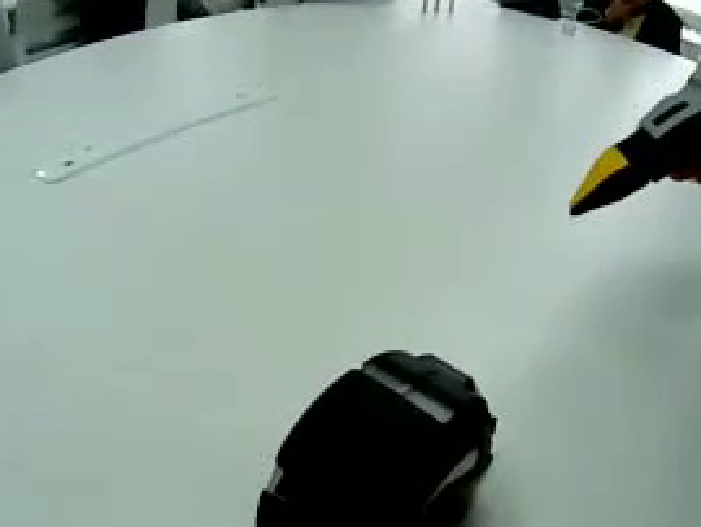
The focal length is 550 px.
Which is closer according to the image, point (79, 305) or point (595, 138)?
point (79, 305)

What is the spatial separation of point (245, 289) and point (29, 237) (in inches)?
7.98

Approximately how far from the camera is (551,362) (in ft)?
0.967

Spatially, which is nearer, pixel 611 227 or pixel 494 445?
pixel 494 445

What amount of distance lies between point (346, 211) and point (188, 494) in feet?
0.845

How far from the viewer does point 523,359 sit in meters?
0.296

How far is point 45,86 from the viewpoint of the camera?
76.0 cm

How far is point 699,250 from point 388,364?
1.301 ft

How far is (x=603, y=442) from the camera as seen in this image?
0.804ft

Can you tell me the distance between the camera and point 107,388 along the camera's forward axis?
26.7 centimetres

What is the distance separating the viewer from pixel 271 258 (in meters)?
0.367

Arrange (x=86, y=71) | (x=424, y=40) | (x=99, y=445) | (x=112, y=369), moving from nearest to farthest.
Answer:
(x=99, y=445), (x=112, y=369), (x=86, y=71), (x=424, y=40)

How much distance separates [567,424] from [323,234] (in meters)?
0.216

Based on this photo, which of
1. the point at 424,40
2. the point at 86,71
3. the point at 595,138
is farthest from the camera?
the point at 424,40

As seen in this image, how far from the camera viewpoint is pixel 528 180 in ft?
1.646

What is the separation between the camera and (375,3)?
151.3cm

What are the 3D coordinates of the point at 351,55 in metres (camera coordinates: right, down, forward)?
(-0.006, -0.351, 0.884)

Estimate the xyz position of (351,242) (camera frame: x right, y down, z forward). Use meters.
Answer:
(0.001, -0.015, 0.387)

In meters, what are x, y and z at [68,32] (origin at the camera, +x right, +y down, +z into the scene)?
(-1.451, -1.200, 2.356)

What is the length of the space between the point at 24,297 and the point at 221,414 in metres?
0.182

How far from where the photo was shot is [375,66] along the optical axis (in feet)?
2.701

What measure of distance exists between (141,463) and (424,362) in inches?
5.74
